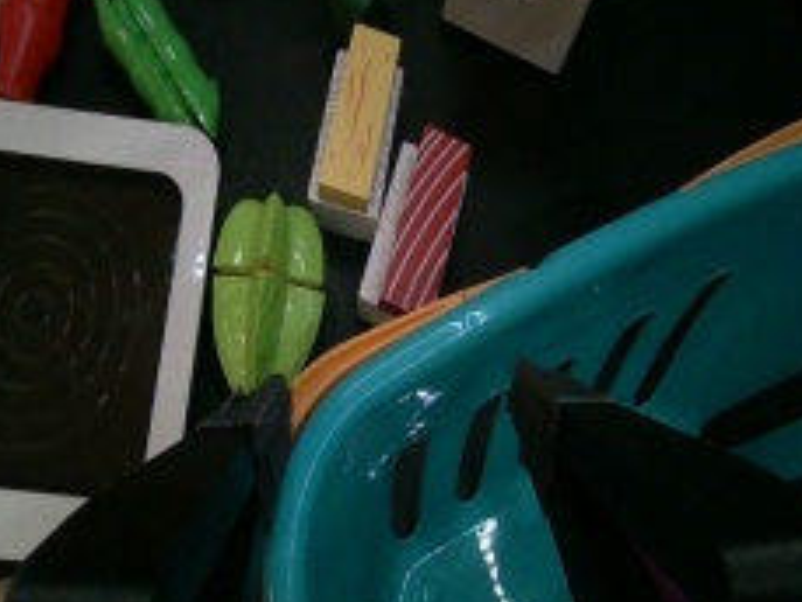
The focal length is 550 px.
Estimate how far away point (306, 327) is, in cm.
29.4
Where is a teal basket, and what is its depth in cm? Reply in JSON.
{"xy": [488, 582], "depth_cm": 28.3}
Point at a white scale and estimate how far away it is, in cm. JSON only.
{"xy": [61, 316], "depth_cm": 28.2}
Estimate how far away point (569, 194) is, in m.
0.372
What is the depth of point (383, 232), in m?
0.325
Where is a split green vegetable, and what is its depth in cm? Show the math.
Pixel: (267, 288)
Edges: (211, 292), (323, 292)
Apparent size = 323 - 211 = 112 px
True size ≈ 5.9 cm
Depth = focal length · true size / apparent size = 550 · 5.9 / 112 = 29.0 cm
